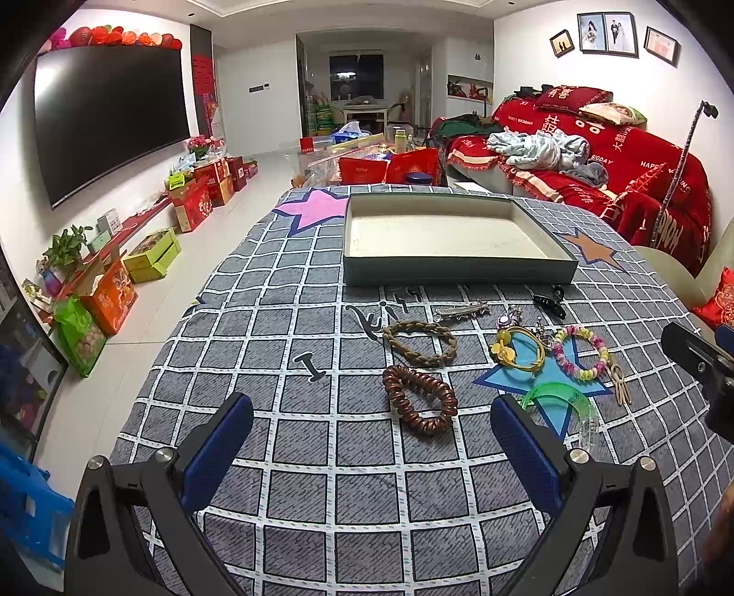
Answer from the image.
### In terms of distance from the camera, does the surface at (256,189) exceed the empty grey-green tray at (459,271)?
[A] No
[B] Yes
[B]

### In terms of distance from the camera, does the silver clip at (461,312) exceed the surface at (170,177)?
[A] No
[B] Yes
[A]

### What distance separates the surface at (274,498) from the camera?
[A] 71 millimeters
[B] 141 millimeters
[B]

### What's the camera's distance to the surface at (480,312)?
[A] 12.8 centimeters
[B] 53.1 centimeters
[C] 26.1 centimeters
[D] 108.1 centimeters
[C]

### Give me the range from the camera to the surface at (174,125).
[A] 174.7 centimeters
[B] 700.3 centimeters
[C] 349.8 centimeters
[A]

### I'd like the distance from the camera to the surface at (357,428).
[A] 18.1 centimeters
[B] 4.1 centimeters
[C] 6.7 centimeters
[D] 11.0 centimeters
[A]

